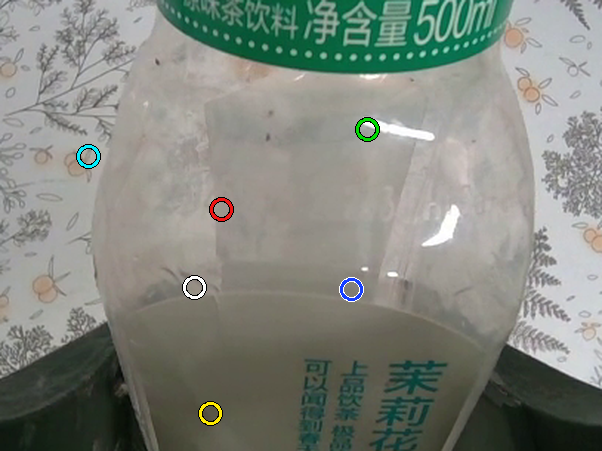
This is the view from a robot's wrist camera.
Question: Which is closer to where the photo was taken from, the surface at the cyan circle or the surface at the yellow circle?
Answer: surface at the yellow circle

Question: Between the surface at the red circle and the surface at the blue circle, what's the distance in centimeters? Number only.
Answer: 1.7

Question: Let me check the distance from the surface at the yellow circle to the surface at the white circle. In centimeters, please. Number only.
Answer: 2.0

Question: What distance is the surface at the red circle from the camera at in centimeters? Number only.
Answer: 6.7

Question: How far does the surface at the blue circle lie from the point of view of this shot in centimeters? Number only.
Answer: 6.6

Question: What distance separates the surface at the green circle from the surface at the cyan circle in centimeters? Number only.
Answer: 28.6

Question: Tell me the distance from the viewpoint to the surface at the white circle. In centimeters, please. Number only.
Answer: 6.9

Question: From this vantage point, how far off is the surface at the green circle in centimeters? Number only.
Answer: 6.4

